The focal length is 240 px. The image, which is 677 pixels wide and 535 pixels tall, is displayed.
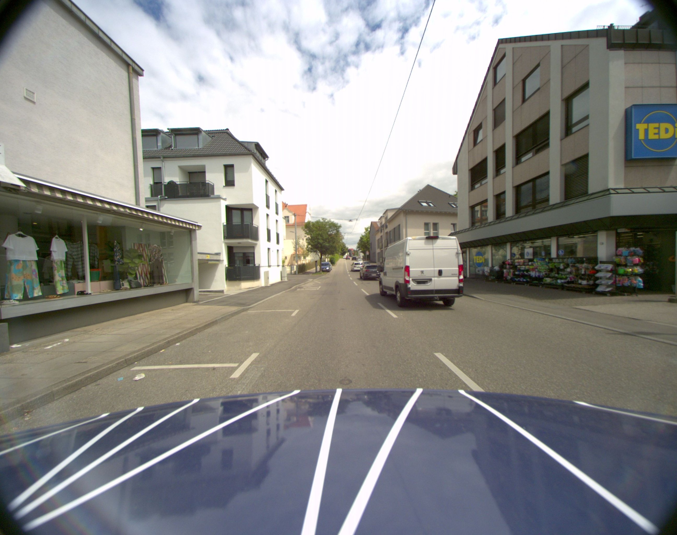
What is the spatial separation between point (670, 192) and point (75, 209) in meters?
18.2

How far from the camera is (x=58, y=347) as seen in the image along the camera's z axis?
4.85 m

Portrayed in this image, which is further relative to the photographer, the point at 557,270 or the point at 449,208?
the point at 449,208

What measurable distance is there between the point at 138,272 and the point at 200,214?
9.21 metres

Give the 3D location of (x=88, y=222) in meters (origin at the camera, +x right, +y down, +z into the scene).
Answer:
(-7.08, -1.33, 6.71)

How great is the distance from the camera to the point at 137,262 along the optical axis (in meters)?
7.75

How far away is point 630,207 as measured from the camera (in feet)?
27.2

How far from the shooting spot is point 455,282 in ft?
23.7

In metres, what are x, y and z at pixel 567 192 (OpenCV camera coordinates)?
(10.90, -3.69, 11.39)

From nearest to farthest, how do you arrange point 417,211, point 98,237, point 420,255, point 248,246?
1. point 420,255
2. point 98,237
3. point 248,246
4. point 417,211

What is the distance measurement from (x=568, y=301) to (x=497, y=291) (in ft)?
11.1

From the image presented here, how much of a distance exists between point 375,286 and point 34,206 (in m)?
16.2

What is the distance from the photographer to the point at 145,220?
7.24 metres

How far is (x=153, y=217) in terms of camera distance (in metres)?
7.49

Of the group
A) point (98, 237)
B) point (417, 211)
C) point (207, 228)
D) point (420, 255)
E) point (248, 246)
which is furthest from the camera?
point (417, 211)

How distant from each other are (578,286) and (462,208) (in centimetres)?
1230

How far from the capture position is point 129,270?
8273 mm

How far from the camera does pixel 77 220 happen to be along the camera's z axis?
21.1ft

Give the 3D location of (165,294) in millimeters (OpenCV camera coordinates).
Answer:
(-6042, 845, 8267)

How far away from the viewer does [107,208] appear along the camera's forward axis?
20.8 ft

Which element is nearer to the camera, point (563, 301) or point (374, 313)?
point (374, 313)

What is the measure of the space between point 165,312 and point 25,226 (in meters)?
4.34
